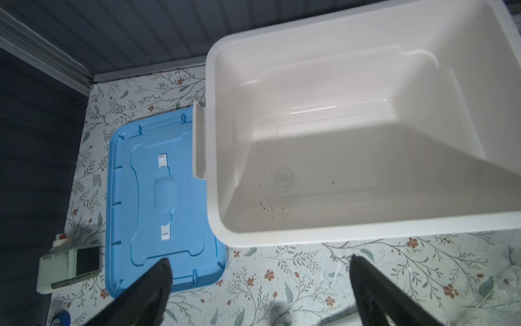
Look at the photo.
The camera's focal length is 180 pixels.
[request] To get the blue lid seen at <158, 225> more centred, should the arm rotate the camera a bit right?
[reply] No.
[request] If only the left half of the picture were kept, would the part of the white bin seen at <361, 134> be cropped out?
[reply] Yes.
[request] To push the blue lid seen at <158, 225> away from the gripper, which side of it should your hand go on, right or left, as seen from the camera?
[reply] Right.
